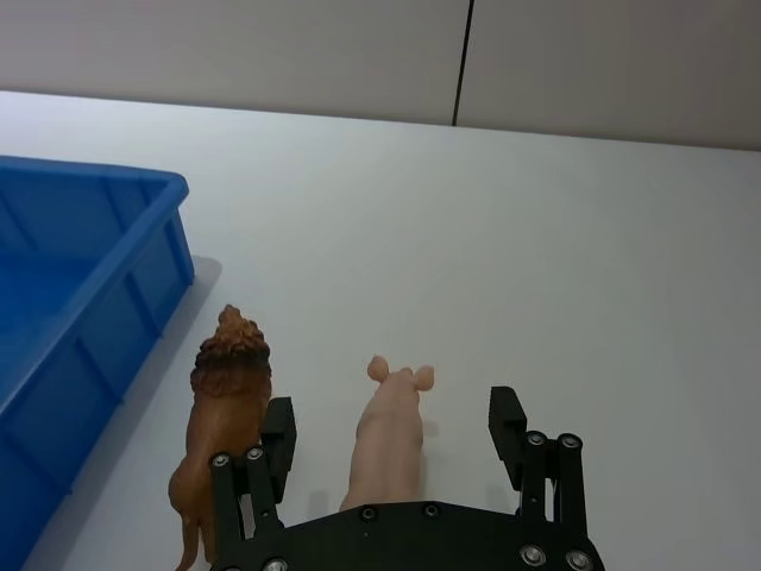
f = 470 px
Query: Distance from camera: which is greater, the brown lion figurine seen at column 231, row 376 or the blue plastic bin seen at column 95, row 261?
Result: The blue plastic bin, I'd say.
